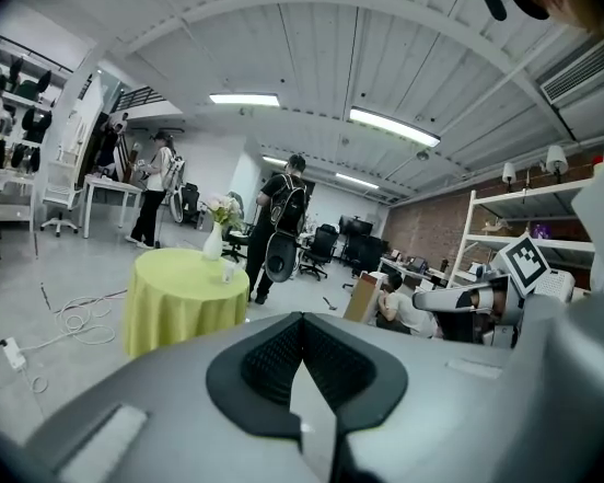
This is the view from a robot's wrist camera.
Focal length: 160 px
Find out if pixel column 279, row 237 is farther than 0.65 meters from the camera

Yes.

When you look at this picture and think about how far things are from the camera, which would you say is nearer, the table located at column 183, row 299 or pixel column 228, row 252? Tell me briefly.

It's the table located at column 183, row 299.

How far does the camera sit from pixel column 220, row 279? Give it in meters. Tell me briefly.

The camera is 0.64 meters from pixel column 220, row 279.

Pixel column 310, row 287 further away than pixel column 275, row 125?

No.

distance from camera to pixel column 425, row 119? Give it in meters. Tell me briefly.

Maybe 1.64 meters.

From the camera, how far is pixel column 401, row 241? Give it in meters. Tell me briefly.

Approximately 4.29 meters.

